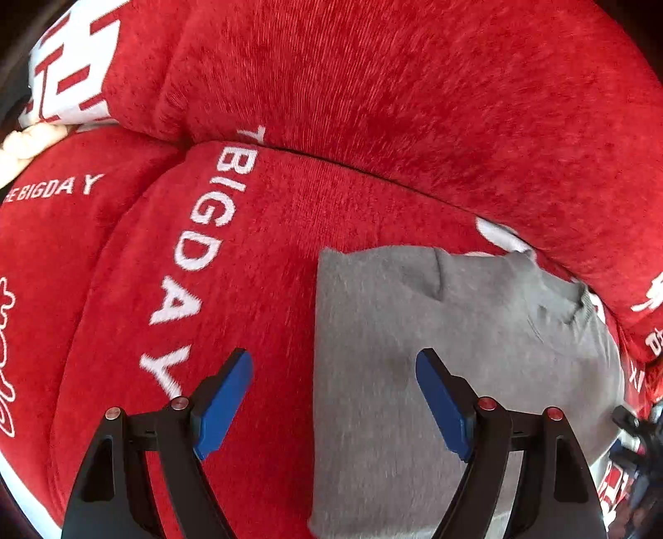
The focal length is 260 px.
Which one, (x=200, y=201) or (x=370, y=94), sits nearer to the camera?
(x=370, y=94)

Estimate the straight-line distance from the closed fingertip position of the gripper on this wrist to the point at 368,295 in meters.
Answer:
0.034

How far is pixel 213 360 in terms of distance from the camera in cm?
12.5

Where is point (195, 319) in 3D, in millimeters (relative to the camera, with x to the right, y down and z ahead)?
(-81, 22, 133)

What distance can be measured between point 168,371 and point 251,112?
18.3 centimetres

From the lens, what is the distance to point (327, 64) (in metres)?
0.107

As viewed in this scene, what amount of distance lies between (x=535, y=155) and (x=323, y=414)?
199mm

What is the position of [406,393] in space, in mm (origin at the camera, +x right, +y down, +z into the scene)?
(37, 56, 116)

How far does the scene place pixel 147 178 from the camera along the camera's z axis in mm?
186

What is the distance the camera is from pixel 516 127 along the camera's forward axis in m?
0.103

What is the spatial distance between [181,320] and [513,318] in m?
0.224

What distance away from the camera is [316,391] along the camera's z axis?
0.379 feet

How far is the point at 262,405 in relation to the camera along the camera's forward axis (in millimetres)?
120

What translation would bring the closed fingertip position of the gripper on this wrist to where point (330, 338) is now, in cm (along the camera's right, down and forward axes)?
(-0.1, -0.7, -0.6)

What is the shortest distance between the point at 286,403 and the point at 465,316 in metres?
0.118

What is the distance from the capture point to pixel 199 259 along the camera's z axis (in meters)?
0.148

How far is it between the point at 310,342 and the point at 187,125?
0.214m

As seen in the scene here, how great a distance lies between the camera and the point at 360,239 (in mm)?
172

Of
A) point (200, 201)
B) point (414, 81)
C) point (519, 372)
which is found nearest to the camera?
point (414, 81)

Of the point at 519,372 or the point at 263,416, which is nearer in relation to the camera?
the point at 263,416

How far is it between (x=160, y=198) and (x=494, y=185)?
0.264 meters

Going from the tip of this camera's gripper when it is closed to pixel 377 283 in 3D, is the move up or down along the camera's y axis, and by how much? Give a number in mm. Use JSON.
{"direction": "up", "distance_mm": 34}

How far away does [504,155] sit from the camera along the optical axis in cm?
12.3

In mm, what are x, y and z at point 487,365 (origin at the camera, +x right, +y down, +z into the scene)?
(97, 52, 134)

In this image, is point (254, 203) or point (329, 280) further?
point (254, 203)

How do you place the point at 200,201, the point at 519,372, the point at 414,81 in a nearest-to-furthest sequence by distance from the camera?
the point at 414,81 < the point at 519,372 < the point at 200,201

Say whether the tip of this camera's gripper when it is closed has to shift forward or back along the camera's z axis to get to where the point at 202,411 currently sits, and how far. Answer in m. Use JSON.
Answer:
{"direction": "back", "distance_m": 0.063}
